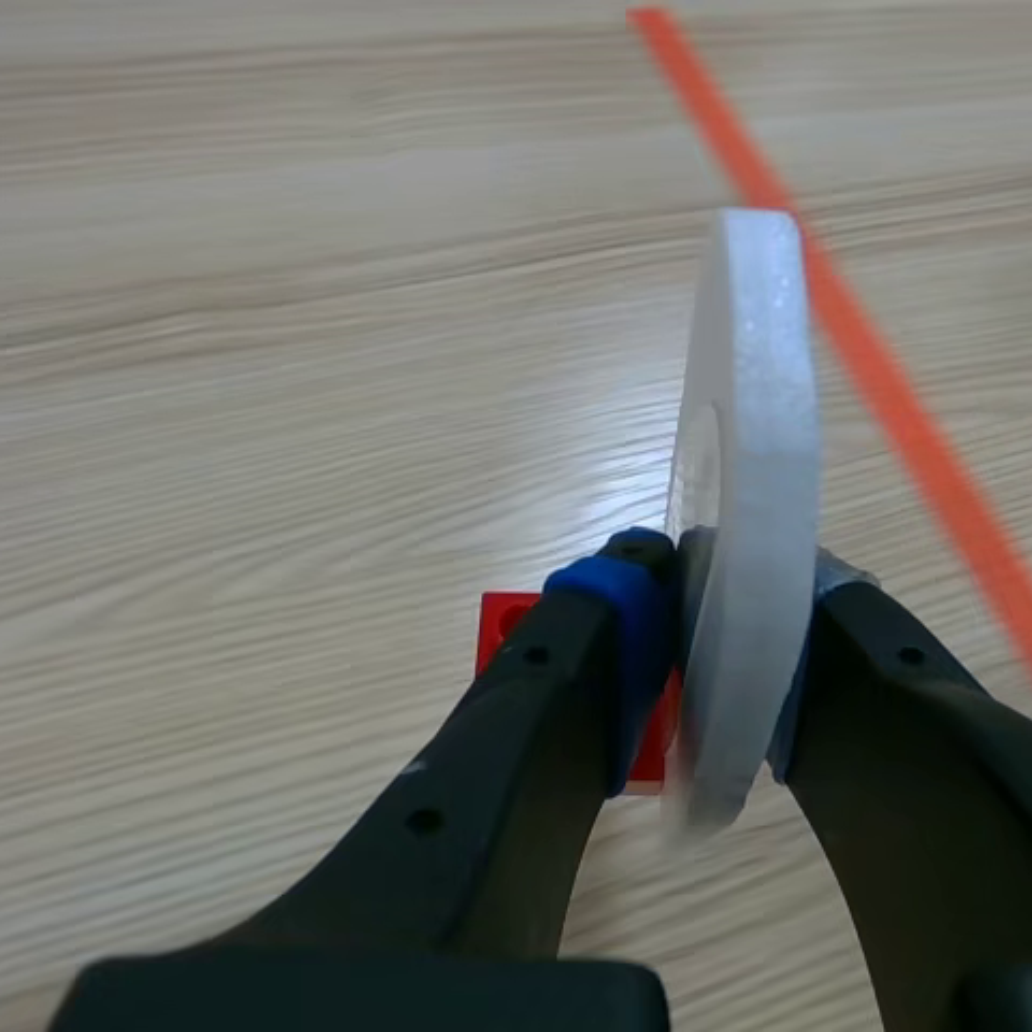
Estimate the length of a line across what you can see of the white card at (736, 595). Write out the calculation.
True span ≈ 9.3 cm
Edge pixels: (719, 827), (765, 212)
Apparent span = √((765 - 719)² + (827 - 212)²) = 617 px
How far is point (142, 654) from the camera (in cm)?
20.7
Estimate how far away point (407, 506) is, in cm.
23.8
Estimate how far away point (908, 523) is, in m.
0.258
